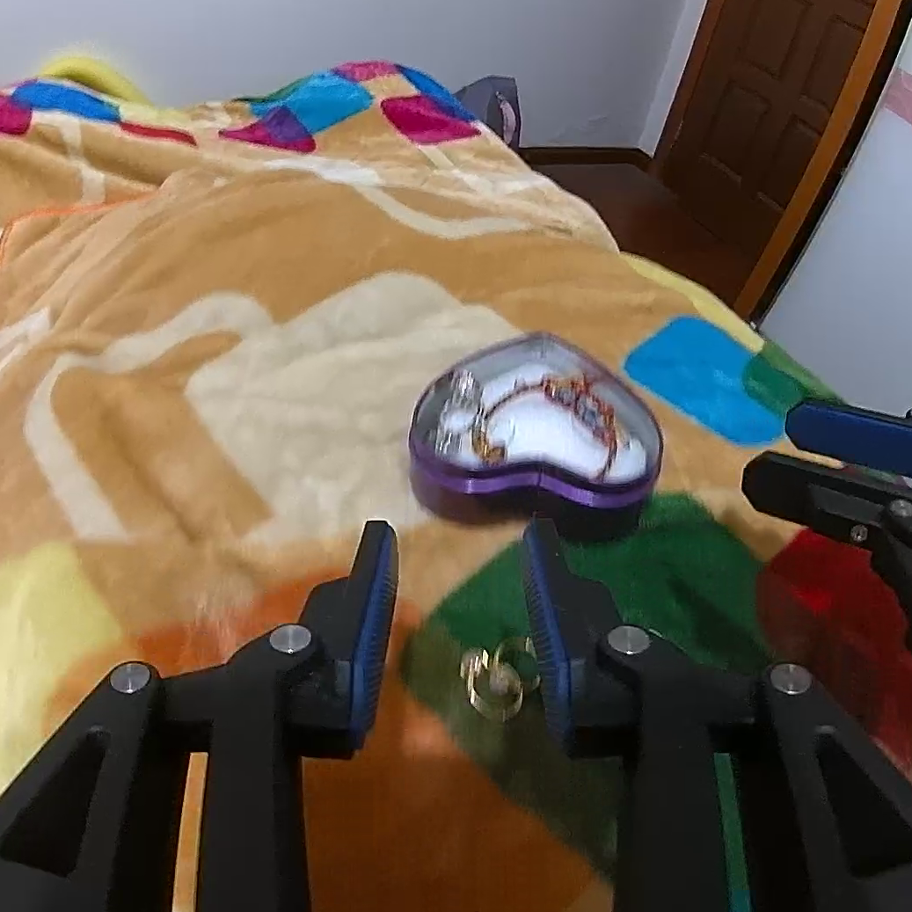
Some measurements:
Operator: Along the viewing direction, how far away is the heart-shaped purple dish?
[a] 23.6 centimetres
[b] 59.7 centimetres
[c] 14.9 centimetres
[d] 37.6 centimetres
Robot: a
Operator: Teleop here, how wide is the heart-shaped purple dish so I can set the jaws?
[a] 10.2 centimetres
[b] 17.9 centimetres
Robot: a
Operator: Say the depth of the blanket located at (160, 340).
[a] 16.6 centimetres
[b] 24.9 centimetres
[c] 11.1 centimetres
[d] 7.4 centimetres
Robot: b
